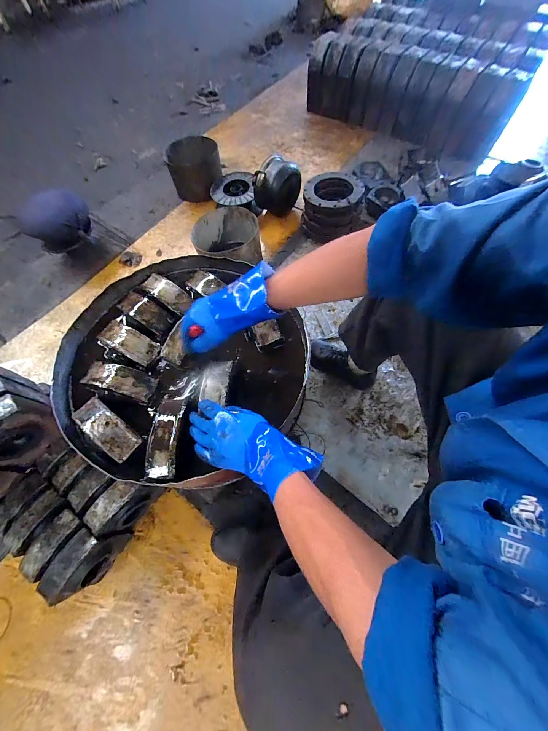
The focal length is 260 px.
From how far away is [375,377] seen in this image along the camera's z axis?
0.957 m

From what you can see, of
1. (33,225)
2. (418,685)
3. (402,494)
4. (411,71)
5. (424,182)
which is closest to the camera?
(418,685)

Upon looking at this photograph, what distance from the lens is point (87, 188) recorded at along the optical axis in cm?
182.1

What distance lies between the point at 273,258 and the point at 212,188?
57.7cm

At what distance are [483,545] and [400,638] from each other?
0.306 ft

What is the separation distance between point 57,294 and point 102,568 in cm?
116.8

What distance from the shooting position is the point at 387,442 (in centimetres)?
86.8

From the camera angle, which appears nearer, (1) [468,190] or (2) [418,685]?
(2) [418,685]

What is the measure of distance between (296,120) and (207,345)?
247.5 centimetres

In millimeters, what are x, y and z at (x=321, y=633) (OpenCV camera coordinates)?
(55, 312, 306)

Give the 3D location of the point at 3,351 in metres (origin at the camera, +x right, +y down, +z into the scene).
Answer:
(-1.127, -0.060, 1.098)

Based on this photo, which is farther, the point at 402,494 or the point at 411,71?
the point at 411,71

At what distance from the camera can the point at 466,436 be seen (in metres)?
0.285

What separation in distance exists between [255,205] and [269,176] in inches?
6.24

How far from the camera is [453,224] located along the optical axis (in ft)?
0.903

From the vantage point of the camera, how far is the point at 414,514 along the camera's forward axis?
16.55 inches

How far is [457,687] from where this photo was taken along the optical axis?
0.150 meters

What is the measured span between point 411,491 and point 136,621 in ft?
2.862

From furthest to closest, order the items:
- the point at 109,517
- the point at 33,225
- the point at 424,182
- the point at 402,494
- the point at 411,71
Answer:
the point at 411,71 > the point at 424,182 > the point at 33,225 > the point at 402,494 > the point at 109,517

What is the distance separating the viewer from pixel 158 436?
51.4 centimetres

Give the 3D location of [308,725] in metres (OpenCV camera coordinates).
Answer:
(0.035, 0.362, 0.265)

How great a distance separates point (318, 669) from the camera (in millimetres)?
285

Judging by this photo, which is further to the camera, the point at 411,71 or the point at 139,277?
the point at 411,71
